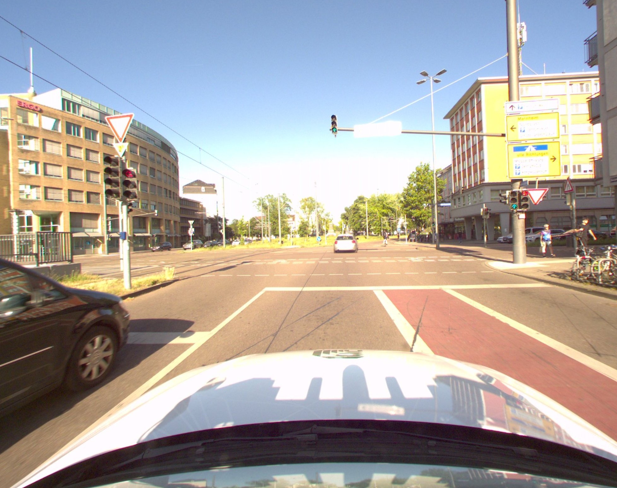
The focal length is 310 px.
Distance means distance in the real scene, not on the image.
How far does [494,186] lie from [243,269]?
40.2m

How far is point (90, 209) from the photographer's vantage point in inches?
2112

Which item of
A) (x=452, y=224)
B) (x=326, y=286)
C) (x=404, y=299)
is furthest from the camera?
(x=452, y=224)

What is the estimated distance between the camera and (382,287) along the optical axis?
8.44 m

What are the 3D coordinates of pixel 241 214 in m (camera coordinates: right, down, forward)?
(-11.41, -5.05, 54.44)

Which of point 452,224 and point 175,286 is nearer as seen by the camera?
point 175,286

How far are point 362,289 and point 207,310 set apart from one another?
3911 millimetres

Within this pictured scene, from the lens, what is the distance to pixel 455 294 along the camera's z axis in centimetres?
719

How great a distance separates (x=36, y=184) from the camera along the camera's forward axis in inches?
1862

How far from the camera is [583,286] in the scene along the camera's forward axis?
7.17 meters

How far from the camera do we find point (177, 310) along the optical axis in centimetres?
647

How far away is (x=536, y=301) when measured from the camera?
244 inches

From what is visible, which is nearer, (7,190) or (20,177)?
(20,177)

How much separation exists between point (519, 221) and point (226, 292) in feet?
163

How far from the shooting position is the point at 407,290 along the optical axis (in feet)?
25.9

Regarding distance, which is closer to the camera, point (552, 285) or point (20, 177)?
point (552, 285)

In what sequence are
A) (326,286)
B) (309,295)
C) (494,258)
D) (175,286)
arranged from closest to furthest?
(309,295)
(326,286)
(175,286)
(494,258)

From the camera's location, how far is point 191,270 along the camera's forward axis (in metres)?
14.2

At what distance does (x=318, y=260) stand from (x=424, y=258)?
5.78 meters

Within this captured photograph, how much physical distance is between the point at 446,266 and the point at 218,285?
363 inches

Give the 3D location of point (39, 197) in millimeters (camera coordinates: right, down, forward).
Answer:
(-38873, -6743, 47787)

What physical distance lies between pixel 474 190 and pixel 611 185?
1356 inches

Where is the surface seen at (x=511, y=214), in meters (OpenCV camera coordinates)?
(32.28, -4.67, 45.88)
